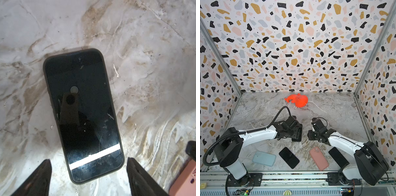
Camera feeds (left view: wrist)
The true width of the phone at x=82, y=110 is 8 cm.
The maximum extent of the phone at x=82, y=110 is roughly 15 cm.
